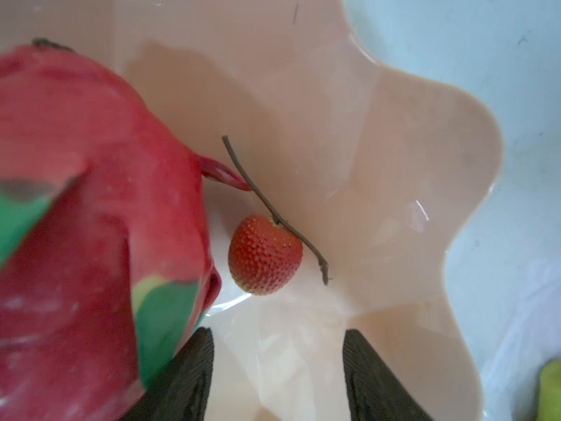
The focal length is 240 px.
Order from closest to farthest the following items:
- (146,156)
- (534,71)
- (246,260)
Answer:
(146,156) → (246,260) → (534,71)

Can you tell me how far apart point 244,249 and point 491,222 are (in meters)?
0.153

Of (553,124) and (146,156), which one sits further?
(553,124)

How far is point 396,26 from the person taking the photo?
5.22 inches

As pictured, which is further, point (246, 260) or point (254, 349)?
point (254, 349)

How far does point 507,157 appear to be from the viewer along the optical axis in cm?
14.2

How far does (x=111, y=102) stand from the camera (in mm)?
63

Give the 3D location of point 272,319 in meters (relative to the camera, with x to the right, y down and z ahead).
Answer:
(-0.005, 0.064, 0.149)

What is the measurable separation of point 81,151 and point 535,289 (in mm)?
241

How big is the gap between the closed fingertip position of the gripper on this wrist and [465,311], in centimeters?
13.5

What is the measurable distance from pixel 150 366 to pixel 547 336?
0.234m

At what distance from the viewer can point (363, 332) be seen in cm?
13.6

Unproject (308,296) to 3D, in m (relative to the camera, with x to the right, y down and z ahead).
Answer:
(0.017, 0.050, 0.145)

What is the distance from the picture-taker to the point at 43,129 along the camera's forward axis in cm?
5.3

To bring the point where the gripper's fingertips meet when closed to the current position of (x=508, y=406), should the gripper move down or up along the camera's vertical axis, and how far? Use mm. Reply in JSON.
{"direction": "down", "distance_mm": 75}

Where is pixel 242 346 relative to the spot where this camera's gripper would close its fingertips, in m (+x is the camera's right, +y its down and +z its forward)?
(-0.024, 0.032, 0.056)

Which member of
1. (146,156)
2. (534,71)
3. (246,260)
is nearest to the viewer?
(146,156)

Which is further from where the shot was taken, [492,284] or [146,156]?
[492,284]

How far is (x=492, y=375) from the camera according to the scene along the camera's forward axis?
15.9 cm

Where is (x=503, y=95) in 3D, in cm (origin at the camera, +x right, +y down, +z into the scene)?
(13.1, -6.3, 13.8)

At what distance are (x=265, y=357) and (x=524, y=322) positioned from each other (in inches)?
6.71

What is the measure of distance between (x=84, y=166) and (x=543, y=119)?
224 millimetres

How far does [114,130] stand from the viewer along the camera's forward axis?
61mm

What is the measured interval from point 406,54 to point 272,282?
141mm

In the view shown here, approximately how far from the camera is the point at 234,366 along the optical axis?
15.3 centimetres

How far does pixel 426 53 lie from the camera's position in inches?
5.30

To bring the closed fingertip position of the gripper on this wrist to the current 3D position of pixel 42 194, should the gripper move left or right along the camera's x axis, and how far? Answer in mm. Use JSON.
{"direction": "left", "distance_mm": 50}
